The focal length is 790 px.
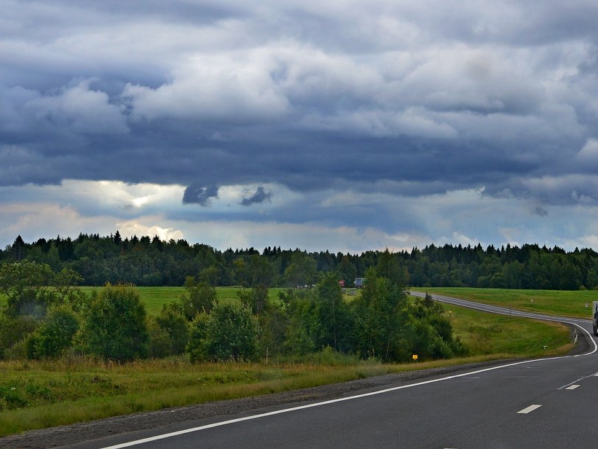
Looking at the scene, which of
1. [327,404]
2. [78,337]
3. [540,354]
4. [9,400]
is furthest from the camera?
[78,337]

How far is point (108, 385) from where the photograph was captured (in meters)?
23.0

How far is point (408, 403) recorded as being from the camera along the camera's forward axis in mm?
16608

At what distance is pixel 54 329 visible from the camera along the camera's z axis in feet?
224

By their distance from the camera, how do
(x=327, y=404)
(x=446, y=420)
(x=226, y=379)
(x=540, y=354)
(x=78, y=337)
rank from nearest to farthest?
(x=446, y=420) → (x=327, y=404) → (x=226, y=379) → (x=540, y=354) → (x=78, y=337)

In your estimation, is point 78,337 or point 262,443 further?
point 78,337

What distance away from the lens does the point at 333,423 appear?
13.2 metres

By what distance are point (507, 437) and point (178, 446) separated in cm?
481

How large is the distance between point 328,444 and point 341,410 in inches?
172

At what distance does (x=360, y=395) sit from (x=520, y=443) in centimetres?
793

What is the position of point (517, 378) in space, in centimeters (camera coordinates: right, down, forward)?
(687, 485, 2444)

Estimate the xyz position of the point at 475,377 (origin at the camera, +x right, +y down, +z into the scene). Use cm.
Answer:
(560, 487, 2477)

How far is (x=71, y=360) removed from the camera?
112 feet

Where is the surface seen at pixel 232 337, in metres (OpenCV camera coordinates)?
(-5.32, 9.08, 64.03)

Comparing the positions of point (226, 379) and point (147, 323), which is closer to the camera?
point (226, 379)

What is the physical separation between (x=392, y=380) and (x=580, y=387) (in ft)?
17.9

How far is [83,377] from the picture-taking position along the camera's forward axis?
24346 mm

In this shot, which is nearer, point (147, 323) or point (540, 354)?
point (540, 354)

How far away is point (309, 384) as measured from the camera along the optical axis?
21.8 m

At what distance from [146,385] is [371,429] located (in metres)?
12.5

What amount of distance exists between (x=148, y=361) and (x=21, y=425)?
2448 centimetres

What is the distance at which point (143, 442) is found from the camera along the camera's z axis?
11239mm

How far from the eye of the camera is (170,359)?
47.9 metres
